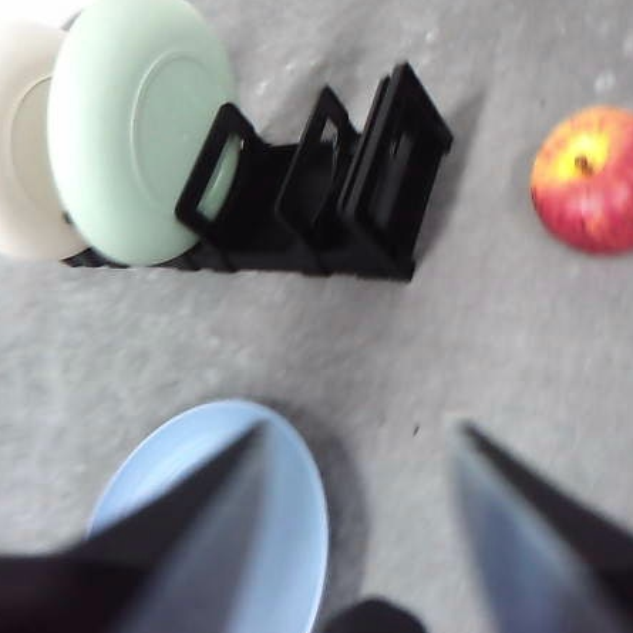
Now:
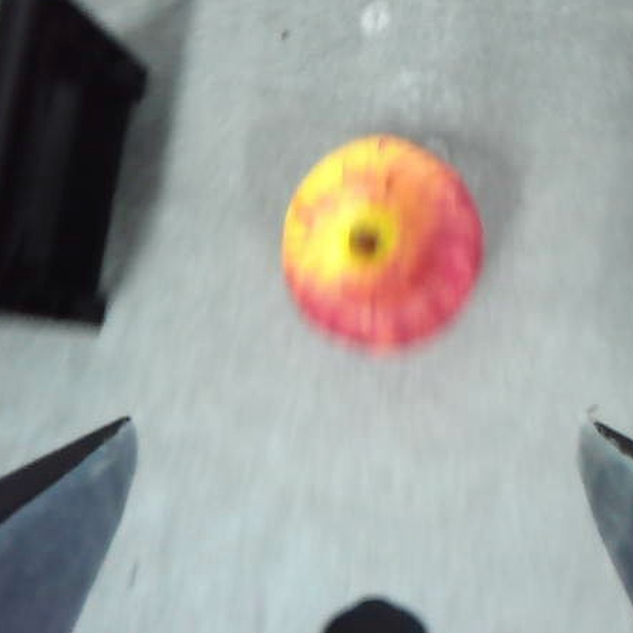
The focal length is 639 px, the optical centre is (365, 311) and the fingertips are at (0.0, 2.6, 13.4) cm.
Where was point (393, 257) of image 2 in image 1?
[603, 166]
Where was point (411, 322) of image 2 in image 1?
[617, 204]
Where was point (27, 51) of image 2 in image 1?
[395, 100]
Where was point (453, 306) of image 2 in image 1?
out of view
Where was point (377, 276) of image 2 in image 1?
[593, 177]
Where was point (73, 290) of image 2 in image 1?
[398, 248]
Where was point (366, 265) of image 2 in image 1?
[586, 175]
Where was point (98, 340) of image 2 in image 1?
[407, 290]
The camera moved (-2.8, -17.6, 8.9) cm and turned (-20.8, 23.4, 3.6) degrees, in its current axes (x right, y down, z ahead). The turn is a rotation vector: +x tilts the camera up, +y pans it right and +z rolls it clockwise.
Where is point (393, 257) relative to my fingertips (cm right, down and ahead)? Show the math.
Match in image 1: (603, 166)
Lens distortion: small
With the camera's turn undone = (603, 166) rotated by (20.8, -23.4, -3.6) degrees = (327, -104)
Shift in y = -104 - 257 = -361 px
Pixels from centre = -104 - 311 = -415 px
Depth = (focal length * move down - pixels from centre * move ahead) / shift = (639 * (-17.6) - (-415) * 8.9) / (-361) = (-11246.4 - (-3693.5)) / (-361) = -7552.9 / (-361) = 20.9 cm
Right of the camera = (x - centre x) * depth / focal length = (393 - 365) * 20.9 / 639 = 0.9 cm
Down from the camera = (y - centre y) * depth / focal length = (257 - 311) * 20.9 / 639 = -1.8 cm
From the fingertips = (right, down, depth) - fingertips = (0.9, -1.8, 20.9) - (0.0, 2.6, 13.4) = (0.9, -4.4, 7.5) cm
Would the fingertips close on that exact spot? no
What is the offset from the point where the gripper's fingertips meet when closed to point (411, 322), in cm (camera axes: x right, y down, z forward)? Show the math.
Match in image 1: (617, 204)
Lens distortion: small
With the camera's turn undone = (617, 204) rotated by (20.8, -23.4, -3.6) degrees = (341, -55)
Shift in y = -55 - 322 = -377 px
Pixels from centre = -55 - 311 = -366 px
Depth = (focal length * move down - pixels from centre * move ahead) / shift = (639 * (-17.6) - (-366) * 8.9) / (-377) = (-11246.4 - (-3257.4)) / (-377) = -7989 / (-377) = 21.2 cm
Right of the camera = (x - centre x) * depth / focal length = (411 - 365) * 21.2 / 639 = 1.5 cm
Down from the camera = (y - centre y) * depth / focal length = (322 - 311) * 21.2 / 639 = 0.4 cm
From the fingertips = (right, down, depth) - fingertips = (1.5, 0.4, 21.2) - (0.0, 2.6, 13.4) = (1.5, -2.2, 7.8) cm
Would the fingertips close on that exact spot? no
